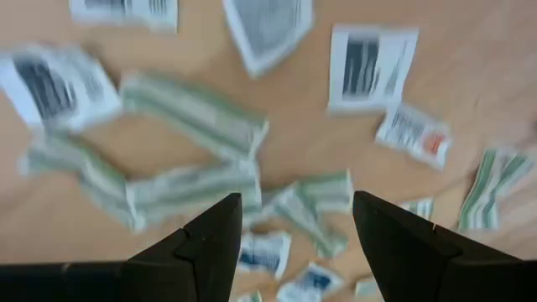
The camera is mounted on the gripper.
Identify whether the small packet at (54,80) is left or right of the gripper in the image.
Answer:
Left!
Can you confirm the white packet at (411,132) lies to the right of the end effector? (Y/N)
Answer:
Y.
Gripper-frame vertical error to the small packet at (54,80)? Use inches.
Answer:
Move 1.7 inches up.
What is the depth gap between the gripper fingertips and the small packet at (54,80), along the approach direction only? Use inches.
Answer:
Approx. 2.3 inches.
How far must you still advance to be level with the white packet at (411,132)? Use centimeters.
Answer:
The white packet at (411,132): 9.3 centimeters.
